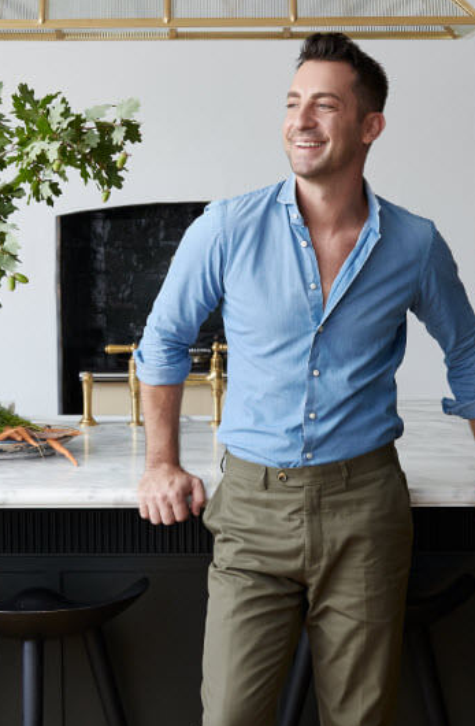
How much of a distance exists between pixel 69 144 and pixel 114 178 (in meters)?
0.17

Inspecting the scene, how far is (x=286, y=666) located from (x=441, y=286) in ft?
2.55

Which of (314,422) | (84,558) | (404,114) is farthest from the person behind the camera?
(404,114)

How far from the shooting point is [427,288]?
2710 millimetres

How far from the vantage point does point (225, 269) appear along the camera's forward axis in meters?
2.65

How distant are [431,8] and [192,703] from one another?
155 centimetres

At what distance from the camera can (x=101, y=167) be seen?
3017 mm

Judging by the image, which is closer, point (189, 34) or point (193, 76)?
point (189, 34)

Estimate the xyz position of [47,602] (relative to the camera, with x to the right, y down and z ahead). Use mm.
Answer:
(-393, 493, 2920)

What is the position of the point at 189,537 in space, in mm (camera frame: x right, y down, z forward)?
(-105, 382, 3097)

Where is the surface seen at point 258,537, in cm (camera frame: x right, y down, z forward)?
(4, 32, 260)

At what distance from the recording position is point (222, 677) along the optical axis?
2.60 m

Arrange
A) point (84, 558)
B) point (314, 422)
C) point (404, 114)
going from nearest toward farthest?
point (314, 422) → point (84, 558) → point (404, 114)

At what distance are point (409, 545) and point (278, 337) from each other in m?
0.48

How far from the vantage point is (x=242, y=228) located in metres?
2.63

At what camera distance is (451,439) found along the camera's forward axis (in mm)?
3335

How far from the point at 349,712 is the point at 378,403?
0.58 metres

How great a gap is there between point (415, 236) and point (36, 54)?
3335mm

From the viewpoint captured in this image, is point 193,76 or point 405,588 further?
point 193,76

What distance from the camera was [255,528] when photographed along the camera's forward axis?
261 centimetres

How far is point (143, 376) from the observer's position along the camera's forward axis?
9.04 ft

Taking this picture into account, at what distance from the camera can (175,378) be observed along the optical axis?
2.76m

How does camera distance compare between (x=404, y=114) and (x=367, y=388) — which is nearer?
(x=367, y=388)
